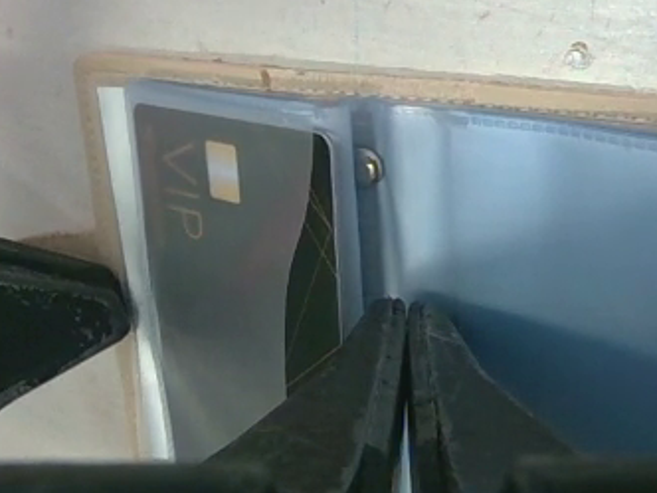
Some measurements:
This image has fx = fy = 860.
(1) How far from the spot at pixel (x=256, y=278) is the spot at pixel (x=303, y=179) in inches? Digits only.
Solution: 1.1
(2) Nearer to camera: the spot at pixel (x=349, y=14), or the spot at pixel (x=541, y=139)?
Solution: spot at pixel (x=541, y=139)
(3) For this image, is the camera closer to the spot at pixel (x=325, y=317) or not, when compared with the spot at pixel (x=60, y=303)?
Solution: Yes
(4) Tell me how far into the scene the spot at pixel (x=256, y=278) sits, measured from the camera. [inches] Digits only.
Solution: 6.8
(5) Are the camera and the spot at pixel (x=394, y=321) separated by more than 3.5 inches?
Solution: Yes
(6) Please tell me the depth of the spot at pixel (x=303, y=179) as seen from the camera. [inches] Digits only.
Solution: 6.1
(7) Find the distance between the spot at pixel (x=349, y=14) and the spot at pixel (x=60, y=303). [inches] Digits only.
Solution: 3.5
